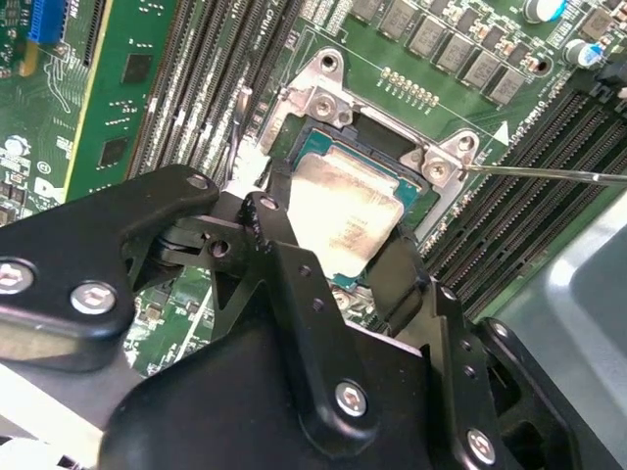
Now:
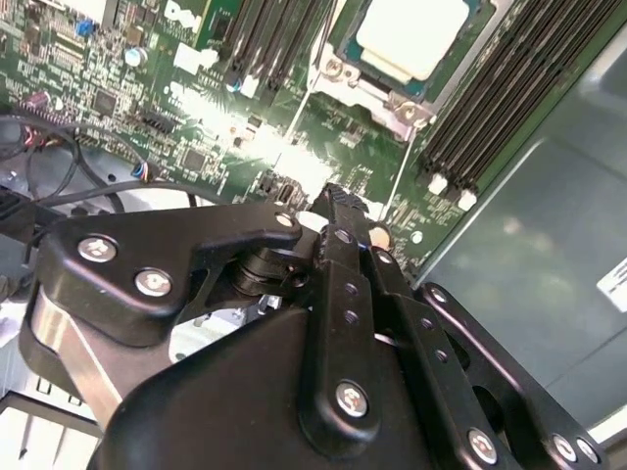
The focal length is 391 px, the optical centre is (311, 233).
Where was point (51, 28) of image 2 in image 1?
out of view
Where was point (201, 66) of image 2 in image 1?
hidden
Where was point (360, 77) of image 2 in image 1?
hidden
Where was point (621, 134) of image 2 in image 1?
[587, 396]
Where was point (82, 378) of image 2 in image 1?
on the gripper
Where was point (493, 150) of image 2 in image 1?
hidden
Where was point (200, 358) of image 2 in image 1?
on the gripper
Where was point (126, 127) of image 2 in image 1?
hidden
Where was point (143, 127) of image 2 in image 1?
hidden
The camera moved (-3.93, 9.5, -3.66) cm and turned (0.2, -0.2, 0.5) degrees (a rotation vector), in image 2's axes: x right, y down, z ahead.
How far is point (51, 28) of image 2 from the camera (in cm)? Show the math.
Same point in image 1: out of view, so can't triangulate
Estimated depth ≈ 20.4 cm
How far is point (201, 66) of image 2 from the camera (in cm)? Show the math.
Same point in image 1: hidden, so can't triangulate
Estimated depth ≈ 20.9 cm
